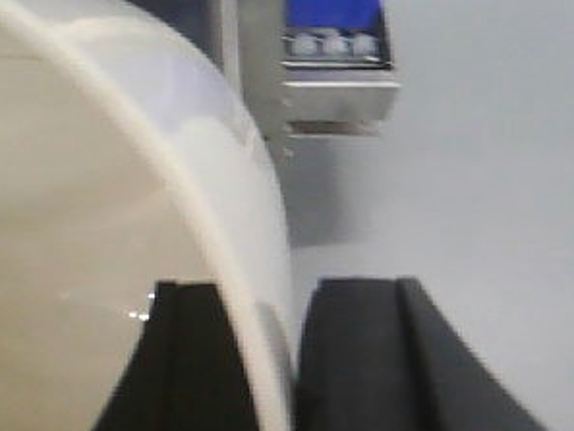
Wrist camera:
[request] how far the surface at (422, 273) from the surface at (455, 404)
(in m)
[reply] 1.119 metres
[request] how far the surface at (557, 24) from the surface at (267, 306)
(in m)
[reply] 1.398 metres
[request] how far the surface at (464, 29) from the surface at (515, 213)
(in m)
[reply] 0.313 metres
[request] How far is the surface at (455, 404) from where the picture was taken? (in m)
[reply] 0.089 metres
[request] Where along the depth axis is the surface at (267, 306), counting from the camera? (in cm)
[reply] 9.9 centimetres
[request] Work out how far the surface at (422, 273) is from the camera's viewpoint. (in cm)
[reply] 119.6 centimetres
